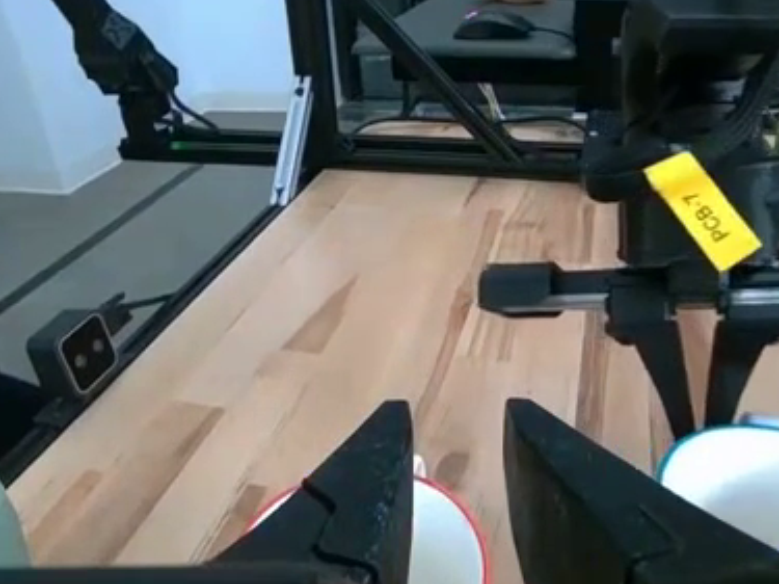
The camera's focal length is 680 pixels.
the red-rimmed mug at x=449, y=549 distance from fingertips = 0.13 meters.
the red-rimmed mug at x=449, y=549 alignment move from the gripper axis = Right: 0.01 meters; down: 0.09 meters.
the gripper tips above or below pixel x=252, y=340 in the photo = Below.
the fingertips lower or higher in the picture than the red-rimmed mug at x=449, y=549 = Higher.
